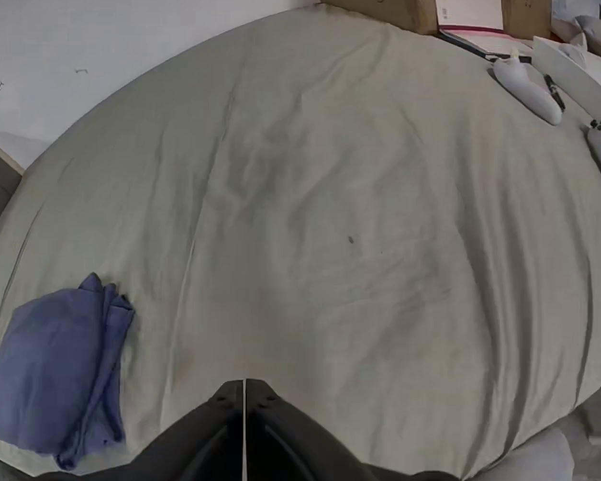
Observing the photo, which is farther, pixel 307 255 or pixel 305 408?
pixel 307 255

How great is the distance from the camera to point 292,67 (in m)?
0.409

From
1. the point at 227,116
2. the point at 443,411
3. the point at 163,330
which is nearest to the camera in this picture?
the point at 443,411

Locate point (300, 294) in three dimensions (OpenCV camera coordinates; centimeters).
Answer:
(0.1, 3.8, 19.0)

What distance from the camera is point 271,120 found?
12.67 inches

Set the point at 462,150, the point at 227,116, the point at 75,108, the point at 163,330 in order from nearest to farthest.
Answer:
the point at 163,330 → the point at 462,150 → the point at 227,116 → the point at 75,108

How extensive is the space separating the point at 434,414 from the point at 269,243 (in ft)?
0.564

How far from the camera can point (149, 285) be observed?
0.725 ft

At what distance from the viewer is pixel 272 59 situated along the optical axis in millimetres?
458

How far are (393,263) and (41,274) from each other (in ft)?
1.542

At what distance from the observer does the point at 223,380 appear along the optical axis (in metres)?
0.164

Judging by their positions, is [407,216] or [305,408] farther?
[407,216]

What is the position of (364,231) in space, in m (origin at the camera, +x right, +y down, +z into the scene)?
(0.050, -0.007, 0.208)

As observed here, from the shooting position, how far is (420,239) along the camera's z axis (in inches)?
7.71

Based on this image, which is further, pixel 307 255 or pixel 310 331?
pixel 307 255

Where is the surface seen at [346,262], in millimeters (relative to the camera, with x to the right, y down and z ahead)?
(34, 15, 197)

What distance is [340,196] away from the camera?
0.231 metres

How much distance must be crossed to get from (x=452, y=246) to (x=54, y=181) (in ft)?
2.582

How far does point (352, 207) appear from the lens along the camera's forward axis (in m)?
0.222

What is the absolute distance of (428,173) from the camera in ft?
0.750

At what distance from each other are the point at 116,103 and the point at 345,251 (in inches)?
34.11

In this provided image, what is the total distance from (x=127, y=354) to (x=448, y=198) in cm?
30.2

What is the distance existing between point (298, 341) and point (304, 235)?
0.083m
